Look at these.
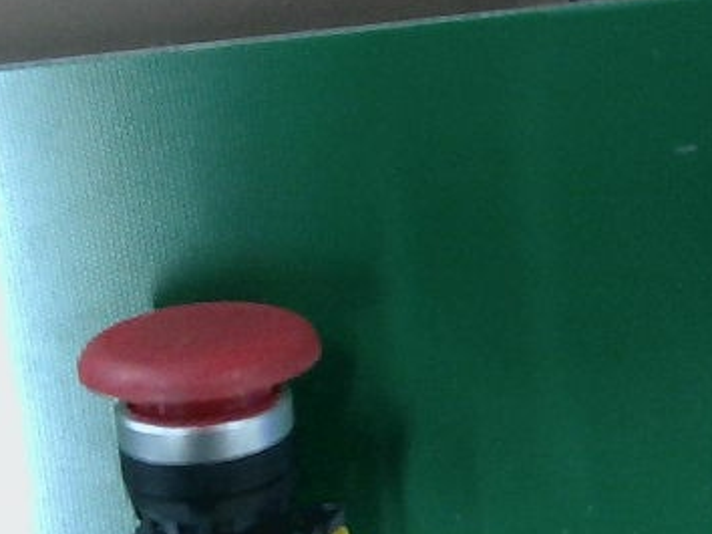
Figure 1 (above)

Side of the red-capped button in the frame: left.
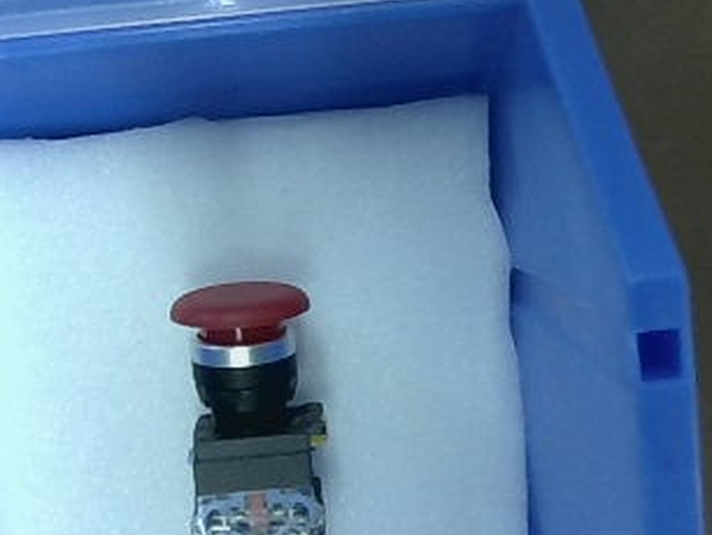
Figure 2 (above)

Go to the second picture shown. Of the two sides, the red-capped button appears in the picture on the left.
